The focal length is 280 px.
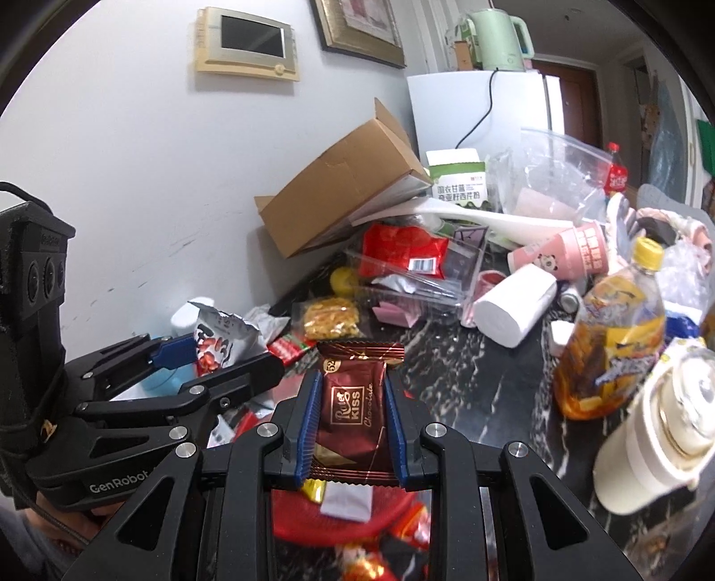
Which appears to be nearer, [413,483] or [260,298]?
[413,483]

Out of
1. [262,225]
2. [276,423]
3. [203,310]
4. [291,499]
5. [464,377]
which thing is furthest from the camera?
[262,225]

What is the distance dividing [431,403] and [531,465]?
244mm

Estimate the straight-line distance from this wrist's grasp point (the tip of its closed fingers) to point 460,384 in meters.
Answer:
0.218

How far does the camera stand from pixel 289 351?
1.268ft

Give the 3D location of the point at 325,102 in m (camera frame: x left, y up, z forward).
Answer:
(0.062, 0.481, 0.521)

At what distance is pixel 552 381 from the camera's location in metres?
0.262

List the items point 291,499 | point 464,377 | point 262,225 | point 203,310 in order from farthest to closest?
point 262,225, point 464,377, point 291,499, point 203,310

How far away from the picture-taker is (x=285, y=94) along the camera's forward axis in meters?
0.426

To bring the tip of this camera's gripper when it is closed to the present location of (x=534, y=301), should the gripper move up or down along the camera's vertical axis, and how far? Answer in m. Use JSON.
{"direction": "up", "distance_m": 0.041}

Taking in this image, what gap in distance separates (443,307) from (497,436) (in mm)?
201

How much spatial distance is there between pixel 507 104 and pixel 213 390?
93.4cm

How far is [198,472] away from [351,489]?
0.623 feet

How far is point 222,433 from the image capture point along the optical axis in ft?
0.944

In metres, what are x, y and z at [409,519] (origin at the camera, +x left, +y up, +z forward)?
(-0.049, -0.182, 0.179)

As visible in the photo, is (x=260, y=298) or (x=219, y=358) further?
(x=260, y=298)

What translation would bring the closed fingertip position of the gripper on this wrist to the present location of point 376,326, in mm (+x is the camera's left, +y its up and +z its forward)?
(-36, 4, 280)

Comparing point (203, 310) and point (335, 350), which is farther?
point (203, 310)

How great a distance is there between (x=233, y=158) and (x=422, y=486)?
491 millimetres

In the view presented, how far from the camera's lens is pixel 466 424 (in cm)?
25.3

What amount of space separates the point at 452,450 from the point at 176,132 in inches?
18.52

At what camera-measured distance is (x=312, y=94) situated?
19.00 inches

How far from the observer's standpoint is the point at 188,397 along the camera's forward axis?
0.294 feet

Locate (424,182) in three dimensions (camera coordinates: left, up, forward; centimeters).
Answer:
(-12.3, 20.7, 42.2)

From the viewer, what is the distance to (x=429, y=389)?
303 mm

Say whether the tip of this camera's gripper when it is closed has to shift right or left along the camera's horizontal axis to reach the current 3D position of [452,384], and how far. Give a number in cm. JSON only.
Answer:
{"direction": "right", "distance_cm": 11.7}

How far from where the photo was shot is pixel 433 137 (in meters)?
0.760
